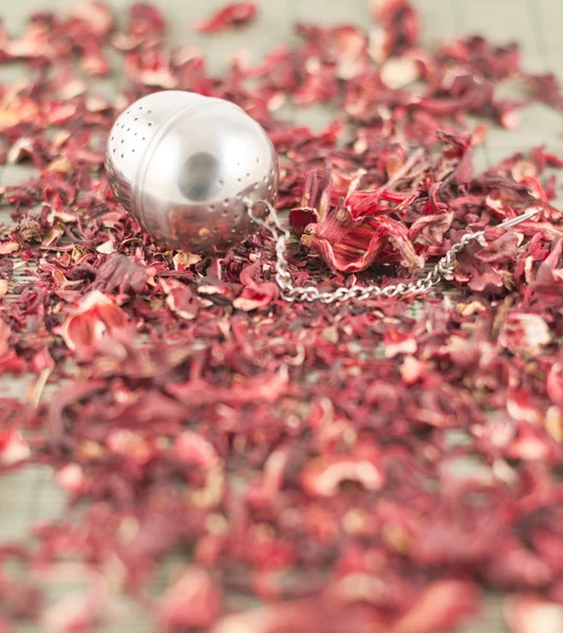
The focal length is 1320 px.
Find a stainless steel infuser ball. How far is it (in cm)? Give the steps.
Location: (190, 169)
Endpoints: (114, 125), (264, 213)
Size in the image = sqrt((264 - 114)**2 + (213 - 125)**2) = 174 px
Real size ~ 4.6 cm
Depth = focal length * real size / size in the image = 1320 * 4.6 / 174 = 34.9 cm
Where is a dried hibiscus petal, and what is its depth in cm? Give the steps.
Location: (91, 322)
Endpoints: (64, 342), (116, 305)
Size in the image = sqrt((116 - 64)**2 + (342 - 305)**2) = 64 px
Real size ~ 1.6 cm
Depth = focal length * real size / size in the image = 1320 * 1.6 / 64 = 33.0 cm
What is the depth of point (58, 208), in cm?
38.8
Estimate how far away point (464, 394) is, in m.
0.32
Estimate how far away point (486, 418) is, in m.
0.32
